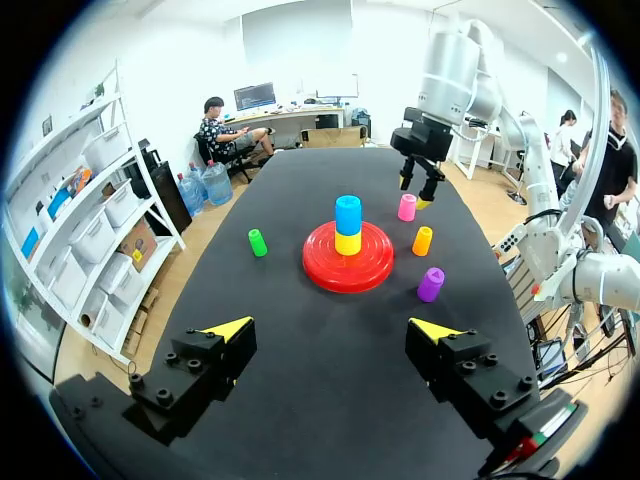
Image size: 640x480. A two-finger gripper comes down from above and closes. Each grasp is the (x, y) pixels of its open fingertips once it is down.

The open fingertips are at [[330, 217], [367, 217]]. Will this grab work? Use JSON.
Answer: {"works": true}

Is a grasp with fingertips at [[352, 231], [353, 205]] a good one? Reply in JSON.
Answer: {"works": true}

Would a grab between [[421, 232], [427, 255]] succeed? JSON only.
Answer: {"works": true}

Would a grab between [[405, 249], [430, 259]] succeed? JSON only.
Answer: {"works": false, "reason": "misses"}

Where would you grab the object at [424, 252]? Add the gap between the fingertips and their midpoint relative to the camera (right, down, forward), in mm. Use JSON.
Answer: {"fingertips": [[410, 239], [434, 247]], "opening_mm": 51, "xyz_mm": [180, -2, 385]}

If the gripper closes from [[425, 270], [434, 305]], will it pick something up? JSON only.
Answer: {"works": true}

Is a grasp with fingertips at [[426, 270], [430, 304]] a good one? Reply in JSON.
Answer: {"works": true}

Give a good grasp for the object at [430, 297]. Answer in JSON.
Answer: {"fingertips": [[415, 279], [443, 294]]}

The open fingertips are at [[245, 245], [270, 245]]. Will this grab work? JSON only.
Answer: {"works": true}

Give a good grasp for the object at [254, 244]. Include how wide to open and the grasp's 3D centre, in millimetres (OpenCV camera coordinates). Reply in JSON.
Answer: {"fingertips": [[247, 249], [269, 241]], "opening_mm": 48, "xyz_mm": [-144, 2, 408]}

